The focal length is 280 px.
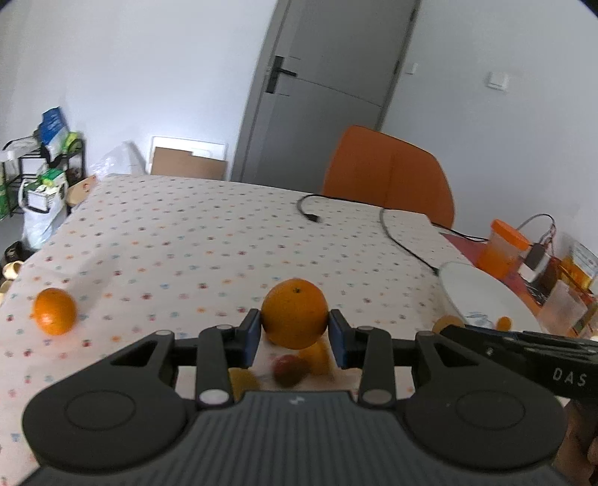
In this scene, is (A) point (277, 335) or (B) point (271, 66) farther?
(B) point (271, 66)

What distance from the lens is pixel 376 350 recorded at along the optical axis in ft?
0.277

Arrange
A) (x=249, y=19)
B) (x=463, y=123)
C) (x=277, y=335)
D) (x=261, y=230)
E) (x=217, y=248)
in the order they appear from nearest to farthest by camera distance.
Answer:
(x=277, y=335), (x=217, y=248), (x=261, y=230), (x=463, y=123), (x=249, y=19)

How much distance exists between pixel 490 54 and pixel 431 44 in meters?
0.486

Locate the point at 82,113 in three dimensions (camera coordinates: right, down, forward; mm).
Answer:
(-1312, -831, 1160)

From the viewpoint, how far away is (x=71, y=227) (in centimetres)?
26.1

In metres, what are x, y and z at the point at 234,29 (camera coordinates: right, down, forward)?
(-0.353, -1.236, 1.168)

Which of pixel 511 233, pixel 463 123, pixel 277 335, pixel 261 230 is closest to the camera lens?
pixel 277 335

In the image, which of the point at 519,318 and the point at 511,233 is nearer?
the point at 519,318

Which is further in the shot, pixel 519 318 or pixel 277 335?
pixel 519 318

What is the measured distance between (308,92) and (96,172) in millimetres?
1301

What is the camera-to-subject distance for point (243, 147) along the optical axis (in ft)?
5.145

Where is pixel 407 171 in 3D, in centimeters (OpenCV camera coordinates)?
(34.3, -24.9, 80.5)

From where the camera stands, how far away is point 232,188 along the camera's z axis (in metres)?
0.478

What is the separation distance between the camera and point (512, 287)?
1.603 ft

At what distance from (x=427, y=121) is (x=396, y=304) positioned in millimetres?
1364

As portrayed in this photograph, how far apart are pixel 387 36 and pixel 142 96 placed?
1.547 meters

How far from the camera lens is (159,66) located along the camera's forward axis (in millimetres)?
1179

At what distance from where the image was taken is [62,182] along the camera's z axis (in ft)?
3.449

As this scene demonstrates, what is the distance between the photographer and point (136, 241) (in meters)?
0.282

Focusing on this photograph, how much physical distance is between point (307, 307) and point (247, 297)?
14.0 centimetres

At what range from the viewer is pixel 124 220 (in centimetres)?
30.8

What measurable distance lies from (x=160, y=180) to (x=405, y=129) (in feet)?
4.823
